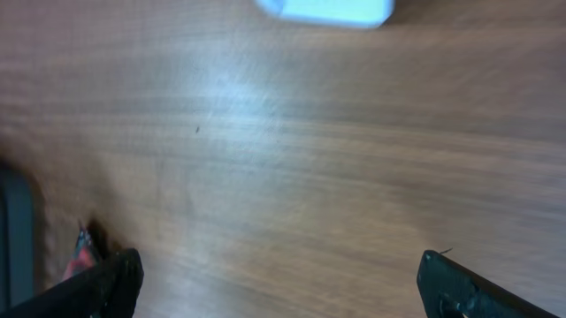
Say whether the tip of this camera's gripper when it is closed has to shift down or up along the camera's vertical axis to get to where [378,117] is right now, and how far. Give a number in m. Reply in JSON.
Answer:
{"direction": "up", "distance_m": 0.064}

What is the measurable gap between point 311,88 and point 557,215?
171mm

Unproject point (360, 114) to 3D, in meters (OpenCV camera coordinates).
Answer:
(0.057, -0.031, 0.205)

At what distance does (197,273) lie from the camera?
280mm

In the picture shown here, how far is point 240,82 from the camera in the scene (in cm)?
23.9

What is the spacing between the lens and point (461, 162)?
0.602ft

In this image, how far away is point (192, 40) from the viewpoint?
0.832 ft

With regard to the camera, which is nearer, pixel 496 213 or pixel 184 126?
pixel 496 213

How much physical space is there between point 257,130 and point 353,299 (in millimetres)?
154

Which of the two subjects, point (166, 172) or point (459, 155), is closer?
point (459, 155)

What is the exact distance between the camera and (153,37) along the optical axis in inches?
10.66

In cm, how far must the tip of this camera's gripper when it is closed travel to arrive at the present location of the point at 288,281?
16.2

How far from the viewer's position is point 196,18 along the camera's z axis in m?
0.250

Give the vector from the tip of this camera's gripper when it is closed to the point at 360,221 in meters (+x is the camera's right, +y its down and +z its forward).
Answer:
(0.060, 0.012, 0.118)

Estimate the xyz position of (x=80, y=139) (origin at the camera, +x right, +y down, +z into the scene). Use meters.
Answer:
(-0.229, -0.022, 0.328)

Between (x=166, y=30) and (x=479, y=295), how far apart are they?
29.1 centimetres

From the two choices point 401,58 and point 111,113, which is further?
point 111,113

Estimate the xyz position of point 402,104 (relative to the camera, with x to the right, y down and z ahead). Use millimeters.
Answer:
(83, -36, 193)

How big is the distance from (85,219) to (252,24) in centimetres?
29.9

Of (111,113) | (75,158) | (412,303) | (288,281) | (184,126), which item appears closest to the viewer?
(412,303)

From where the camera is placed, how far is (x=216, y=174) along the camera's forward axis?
0.849ft

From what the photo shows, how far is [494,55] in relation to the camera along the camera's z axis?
171 mm

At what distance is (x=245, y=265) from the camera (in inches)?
10.10

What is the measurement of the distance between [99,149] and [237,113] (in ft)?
0.600

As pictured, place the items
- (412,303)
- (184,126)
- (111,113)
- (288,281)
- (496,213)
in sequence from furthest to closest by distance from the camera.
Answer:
(111,113) → (184,126) → (288,281) → (412,303) → (496,213)

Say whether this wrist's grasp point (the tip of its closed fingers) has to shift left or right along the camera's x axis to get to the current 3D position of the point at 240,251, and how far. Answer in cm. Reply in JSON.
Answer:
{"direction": "left", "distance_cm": 3.5}

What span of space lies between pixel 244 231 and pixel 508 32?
0.233 meters
